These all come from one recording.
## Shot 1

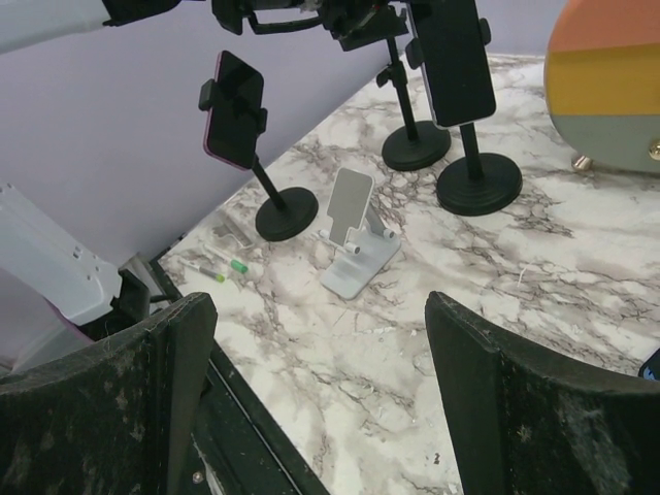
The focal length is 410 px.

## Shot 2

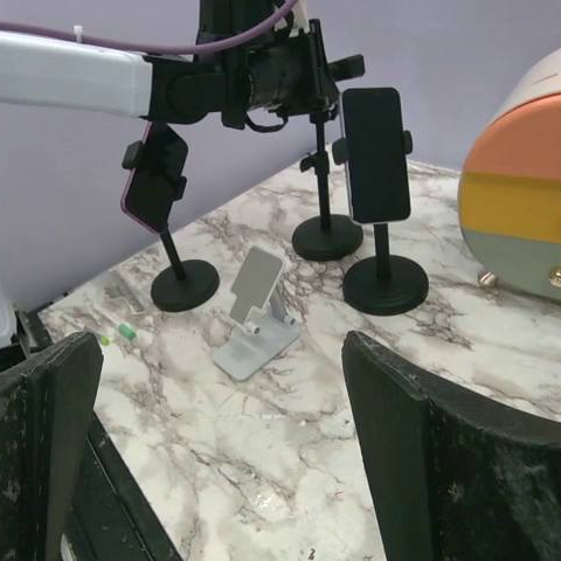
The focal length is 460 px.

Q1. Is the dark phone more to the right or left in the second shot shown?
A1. right

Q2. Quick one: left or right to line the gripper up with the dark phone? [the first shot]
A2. right

